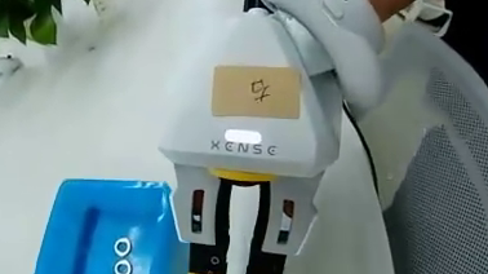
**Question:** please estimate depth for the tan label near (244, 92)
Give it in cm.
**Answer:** 7.8 cm

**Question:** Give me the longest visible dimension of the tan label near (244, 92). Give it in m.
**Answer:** 0.026 m

